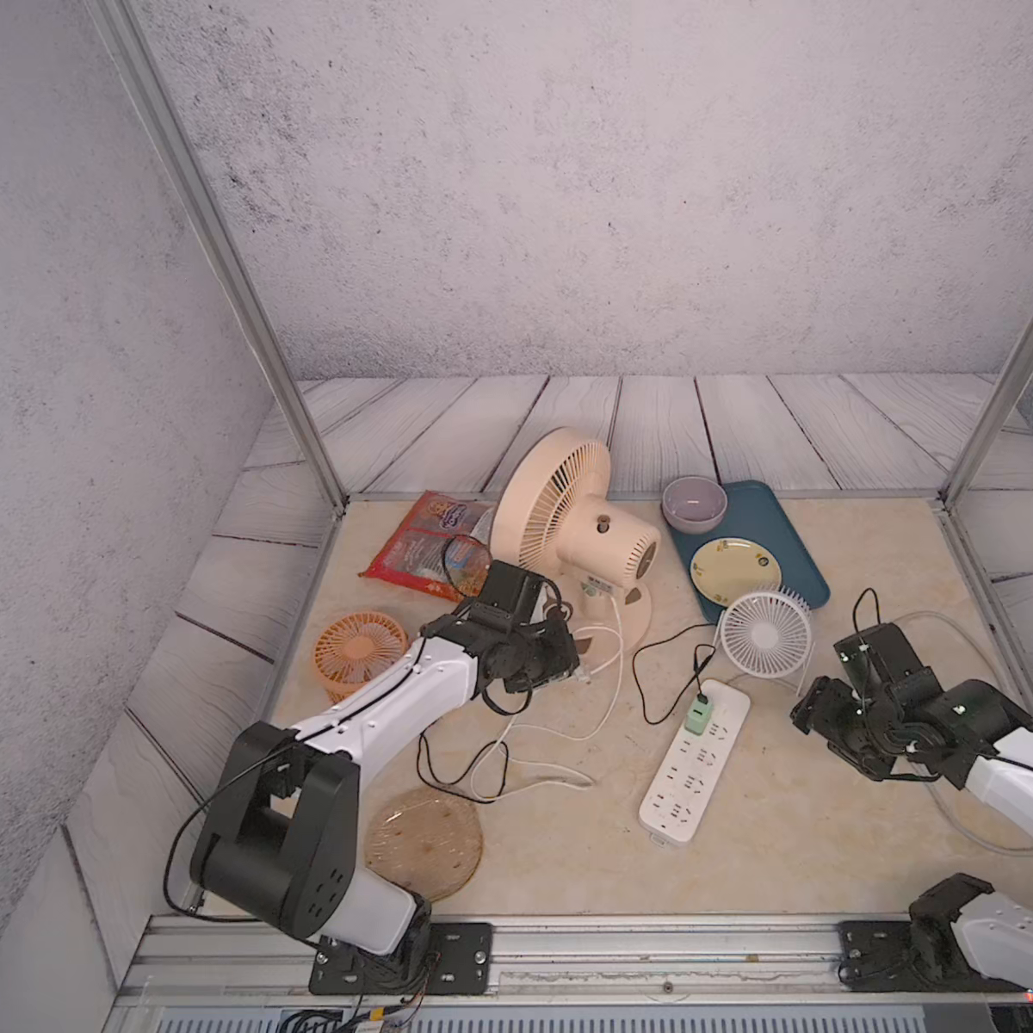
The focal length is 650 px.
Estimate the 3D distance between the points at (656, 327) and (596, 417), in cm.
19.5
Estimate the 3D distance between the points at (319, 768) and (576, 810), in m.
0.483
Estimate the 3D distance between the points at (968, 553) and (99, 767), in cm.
132.6
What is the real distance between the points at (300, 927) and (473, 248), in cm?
83.4
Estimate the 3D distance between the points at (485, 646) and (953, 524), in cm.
100.0
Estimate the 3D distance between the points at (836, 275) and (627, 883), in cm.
88.2
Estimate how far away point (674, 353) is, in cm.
105.4
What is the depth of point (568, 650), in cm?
78.4
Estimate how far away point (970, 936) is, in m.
0.614
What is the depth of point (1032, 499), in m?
1.051
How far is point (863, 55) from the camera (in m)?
0.753
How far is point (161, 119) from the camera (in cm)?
77.1
